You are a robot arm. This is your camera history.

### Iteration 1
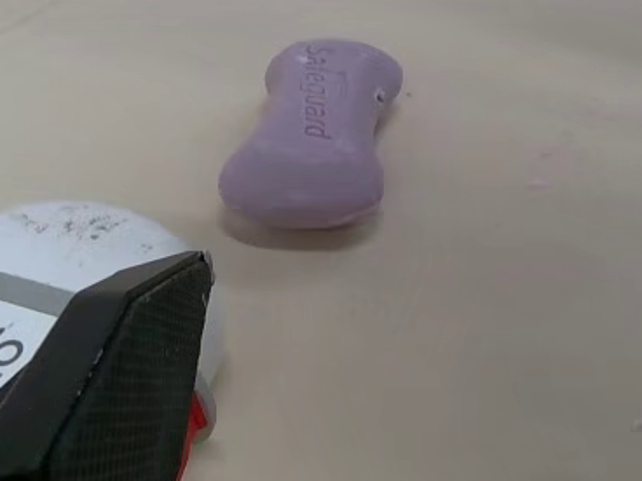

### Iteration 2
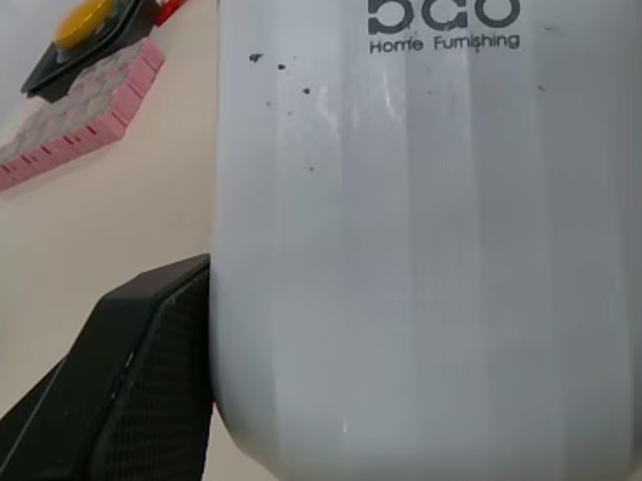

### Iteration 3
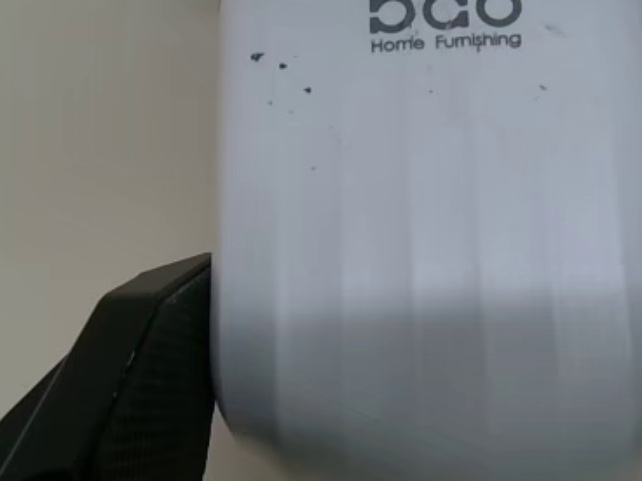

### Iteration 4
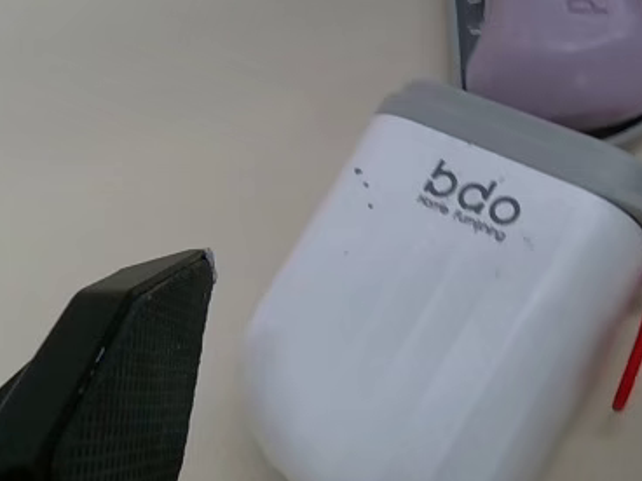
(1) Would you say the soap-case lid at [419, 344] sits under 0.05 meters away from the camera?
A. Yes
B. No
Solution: B.
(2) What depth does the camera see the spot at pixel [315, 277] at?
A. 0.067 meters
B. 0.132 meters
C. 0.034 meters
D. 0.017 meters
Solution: B.
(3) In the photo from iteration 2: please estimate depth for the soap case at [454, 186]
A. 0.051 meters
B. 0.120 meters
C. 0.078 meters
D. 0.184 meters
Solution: C.
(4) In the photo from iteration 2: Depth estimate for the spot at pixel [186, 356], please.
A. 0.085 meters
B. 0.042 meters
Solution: A.
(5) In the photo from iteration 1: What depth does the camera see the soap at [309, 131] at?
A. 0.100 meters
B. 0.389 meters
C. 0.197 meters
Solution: C.
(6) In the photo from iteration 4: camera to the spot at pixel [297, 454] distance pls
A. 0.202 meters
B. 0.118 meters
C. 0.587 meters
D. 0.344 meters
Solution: B.
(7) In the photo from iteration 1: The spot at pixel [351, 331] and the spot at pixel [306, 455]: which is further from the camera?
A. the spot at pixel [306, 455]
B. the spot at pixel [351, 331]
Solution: B.
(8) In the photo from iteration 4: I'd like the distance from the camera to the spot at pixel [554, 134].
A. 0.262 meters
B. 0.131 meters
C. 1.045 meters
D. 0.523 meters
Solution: B.
